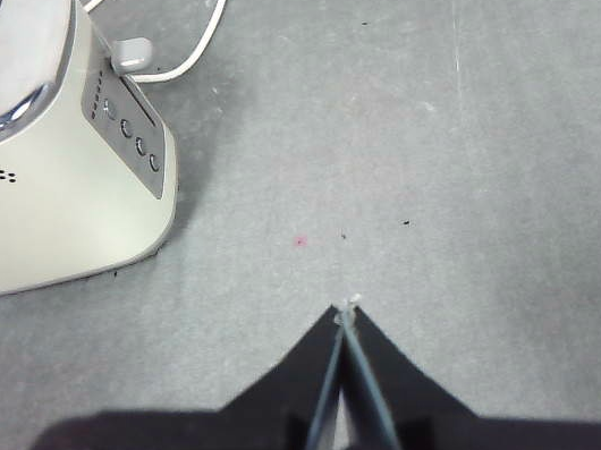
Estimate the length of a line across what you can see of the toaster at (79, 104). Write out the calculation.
Physical span: about 20.5 cm
Edges: (79, 2), (79, 277)
Span in the image = 277 - 2 = 275 px
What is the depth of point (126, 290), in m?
0.421
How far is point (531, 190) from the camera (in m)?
0.414
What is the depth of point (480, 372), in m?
0.353
